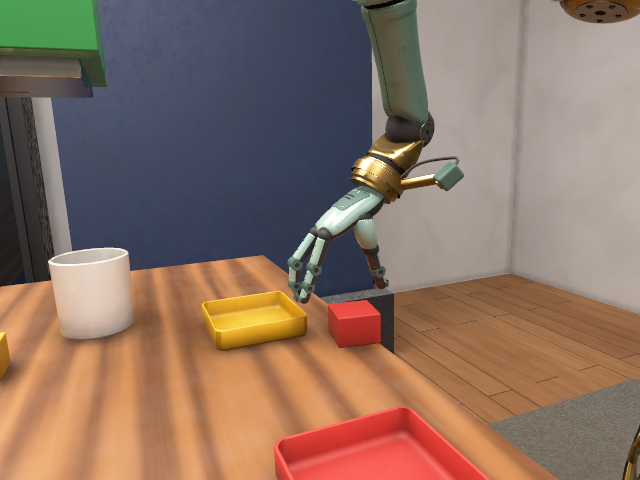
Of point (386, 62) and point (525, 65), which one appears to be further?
point (525, 65)

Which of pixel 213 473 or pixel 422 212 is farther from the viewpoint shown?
pixel 422 212

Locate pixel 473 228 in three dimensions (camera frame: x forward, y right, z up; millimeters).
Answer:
(3209, 1048, 79)

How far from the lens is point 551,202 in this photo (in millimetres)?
3005

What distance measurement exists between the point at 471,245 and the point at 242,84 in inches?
81.45

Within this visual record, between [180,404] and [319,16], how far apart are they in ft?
5.760

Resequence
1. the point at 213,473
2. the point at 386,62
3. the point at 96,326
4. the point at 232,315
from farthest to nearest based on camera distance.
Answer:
the point at 232,315, the point at 96,326, the point at 386,62, the point at 213,473

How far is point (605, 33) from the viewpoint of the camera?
2.563 metres

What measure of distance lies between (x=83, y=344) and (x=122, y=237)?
124.2cm

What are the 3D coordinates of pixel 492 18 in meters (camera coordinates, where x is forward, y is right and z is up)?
(2.969, 1.090, 1.399)

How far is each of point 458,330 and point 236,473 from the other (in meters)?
2.241

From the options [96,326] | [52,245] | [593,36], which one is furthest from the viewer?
[593,36]

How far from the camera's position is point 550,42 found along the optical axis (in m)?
2.889

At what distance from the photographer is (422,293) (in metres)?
3.010

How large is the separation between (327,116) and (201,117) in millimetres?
508

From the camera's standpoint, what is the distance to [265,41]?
1.780 meters

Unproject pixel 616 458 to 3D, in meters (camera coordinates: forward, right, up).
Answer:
(1.415, 0.893, -0.658)

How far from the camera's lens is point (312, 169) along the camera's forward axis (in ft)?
6.375

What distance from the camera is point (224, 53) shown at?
1731mm

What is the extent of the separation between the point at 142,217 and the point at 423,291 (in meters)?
1.918

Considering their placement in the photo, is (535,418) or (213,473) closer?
(213,473)

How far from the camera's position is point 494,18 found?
297.5cm

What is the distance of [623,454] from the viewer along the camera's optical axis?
1.432 meters
